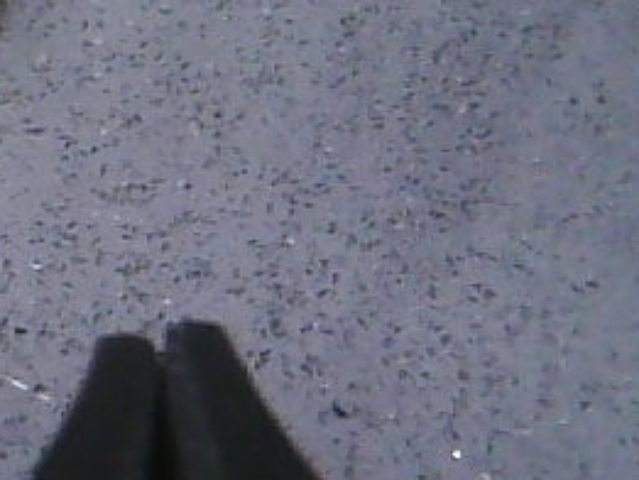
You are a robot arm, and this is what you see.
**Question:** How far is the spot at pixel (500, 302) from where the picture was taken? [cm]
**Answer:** The camera is 29 cm from the spot at pixel (500, 302).

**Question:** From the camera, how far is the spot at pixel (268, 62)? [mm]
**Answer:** Maybe 315 mm.

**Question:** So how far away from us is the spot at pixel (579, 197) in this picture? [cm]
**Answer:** Depth: 31 cm.

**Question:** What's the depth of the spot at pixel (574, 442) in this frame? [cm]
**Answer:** 28 cm or so.

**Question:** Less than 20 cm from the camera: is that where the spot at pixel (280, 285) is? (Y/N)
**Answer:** N

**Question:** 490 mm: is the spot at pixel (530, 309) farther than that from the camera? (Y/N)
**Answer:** N

